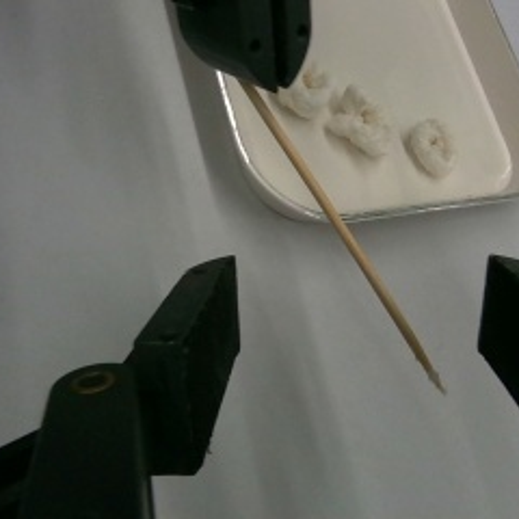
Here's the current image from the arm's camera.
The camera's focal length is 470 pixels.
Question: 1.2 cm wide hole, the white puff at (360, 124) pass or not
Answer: No

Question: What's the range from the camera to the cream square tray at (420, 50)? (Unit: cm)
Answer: I'd estimate 22.0 cm.

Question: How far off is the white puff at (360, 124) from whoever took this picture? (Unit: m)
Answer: It's about 0.172 m away.

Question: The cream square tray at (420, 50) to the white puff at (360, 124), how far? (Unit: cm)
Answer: ~7.5 cm

